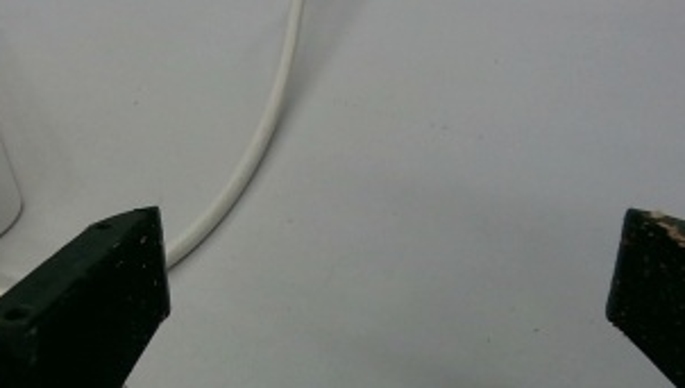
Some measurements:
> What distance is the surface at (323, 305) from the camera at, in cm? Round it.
15
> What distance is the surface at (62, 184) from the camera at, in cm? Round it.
21
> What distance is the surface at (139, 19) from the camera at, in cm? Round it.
30
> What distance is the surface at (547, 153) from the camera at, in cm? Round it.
19
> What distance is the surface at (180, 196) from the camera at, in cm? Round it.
19
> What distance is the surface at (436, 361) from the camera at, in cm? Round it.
14
